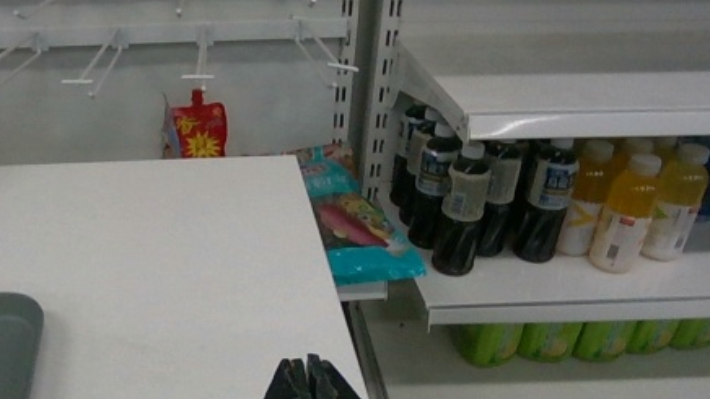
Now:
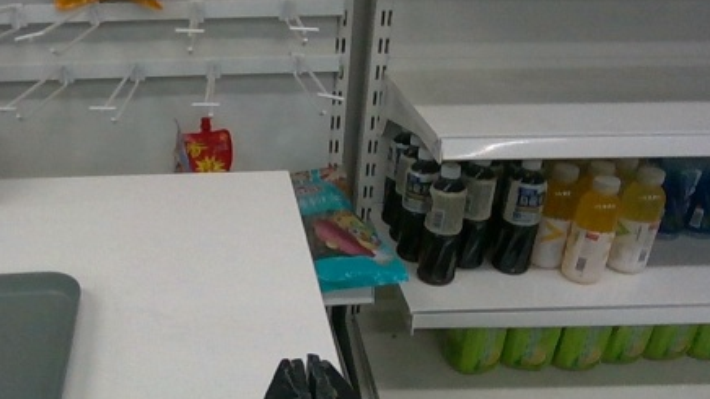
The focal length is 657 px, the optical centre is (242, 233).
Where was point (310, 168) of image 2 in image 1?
[312, 145]
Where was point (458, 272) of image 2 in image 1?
[477, 261]
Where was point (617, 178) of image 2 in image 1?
[657, 157]
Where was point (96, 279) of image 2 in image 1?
[65, 297]
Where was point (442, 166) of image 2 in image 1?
[464, 145]
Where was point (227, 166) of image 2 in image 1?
[221, 144]
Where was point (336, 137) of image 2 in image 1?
[341, 110]
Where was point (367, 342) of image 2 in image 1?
[373, 332]
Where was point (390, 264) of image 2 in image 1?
[404, 255]
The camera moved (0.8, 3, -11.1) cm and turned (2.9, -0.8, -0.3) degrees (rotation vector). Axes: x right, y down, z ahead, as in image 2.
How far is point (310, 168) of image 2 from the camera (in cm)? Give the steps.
In image 1: (312, 145)
Lens distortion: small
Corrected for the turn = (312, 145) rotated by (-2.9, 0.8, 0.3) degrees = (321, 179)
Parallax in x = 321 − 310 = 11 px
Pixels from centre = 321 − 242 = 79 px
Depth = (focal length × move right − pixels from centre × move ahead) / parallax = (657 × 0.8 − 79 × (-11.1)) / 11 = (525.6 − (-876.9)) / 11 = 1402.5 / 11 = 127.5 cm
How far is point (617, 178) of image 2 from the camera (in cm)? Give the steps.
In image 1: (657, 157)
Lens distortion: small
Corrected for the turn = (657, 157) rotated by (-2.9, 0.8, 0.3) degrees = (668, 192)
Parallax in x = 668 − 617 = 51 px
Pixels from centre = 668 − 242 = 426 px
Depth = (focal length × move right − pixels from centre × move ahead) / parallax = (657 × 0.8 − 426 × (-11.1)) / 51 = (525.6 − (-4728.6)) / 51 = 5254.2 / 51 = 103.0 cm
